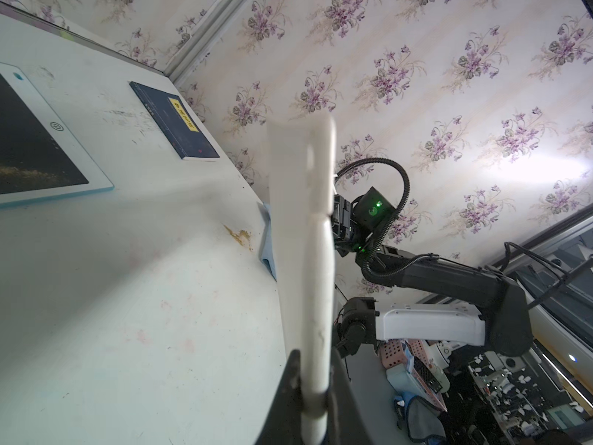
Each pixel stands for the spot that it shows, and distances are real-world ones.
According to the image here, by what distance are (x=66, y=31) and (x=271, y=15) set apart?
0.469m

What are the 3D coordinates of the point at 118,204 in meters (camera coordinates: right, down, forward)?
(-0.244, -0.024, 0.365)

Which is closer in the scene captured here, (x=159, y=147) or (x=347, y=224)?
(x=347, y=224)

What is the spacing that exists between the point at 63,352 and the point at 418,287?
0.476 m

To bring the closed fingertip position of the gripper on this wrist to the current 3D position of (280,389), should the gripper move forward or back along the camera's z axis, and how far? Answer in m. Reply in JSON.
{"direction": "back", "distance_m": 0.022}

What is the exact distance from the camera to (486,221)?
2.355 ft

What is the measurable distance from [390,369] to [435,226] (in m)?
0.444

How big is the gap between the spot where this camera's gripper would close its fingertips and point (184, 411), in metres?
0.267

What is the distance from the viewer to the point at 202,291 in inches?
15.48

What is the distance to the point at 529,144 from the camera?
0.646 meters

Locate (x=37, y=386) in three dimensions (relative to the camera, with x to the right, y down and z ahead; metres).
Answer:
(-0.201, 0.121, 0.213)

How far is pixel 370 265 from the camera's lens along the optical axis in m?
0.451

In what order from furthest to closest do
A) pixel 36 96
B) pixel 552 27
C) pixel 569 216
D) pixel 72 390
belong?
1. pixel 569 216
2. pixel 552 27
3. pixel 36 96
4. pixel 72 390

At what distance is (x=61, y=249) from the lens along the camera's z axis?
280mm

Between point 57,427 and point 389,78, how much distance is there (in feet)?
2.773

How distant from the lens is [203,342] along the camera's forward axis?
34.6 centimetres

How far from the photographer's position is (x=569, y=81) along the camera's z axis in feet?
1.950

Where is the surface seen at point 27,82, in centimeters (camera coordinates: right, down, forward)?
(-35.7, -17.6, 36.0)

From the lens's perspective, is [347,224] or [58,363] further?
[347,224]

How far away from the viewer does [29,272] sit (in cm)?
24.9

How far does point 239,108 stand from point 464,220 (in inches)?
30.27

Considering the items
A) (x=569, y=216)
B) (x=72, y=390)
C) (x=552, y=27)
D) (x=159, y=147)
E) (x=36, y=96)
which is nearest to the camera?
(x=72, y=390)

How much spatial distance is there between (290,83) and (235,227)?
451 mm

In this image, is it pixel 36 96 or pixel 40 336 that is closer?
pixel 40 336

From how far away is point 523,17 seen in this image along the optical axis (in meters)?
0.588

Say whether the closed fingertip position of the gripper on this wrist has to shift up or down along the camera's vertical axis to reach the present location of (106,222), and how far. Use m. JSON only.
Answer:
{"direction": "up", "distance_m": 0.049}

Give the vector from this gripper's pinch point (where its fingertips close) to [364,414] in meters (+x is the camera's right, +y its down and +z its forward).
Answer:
(0.147, 0.353, 0.456)
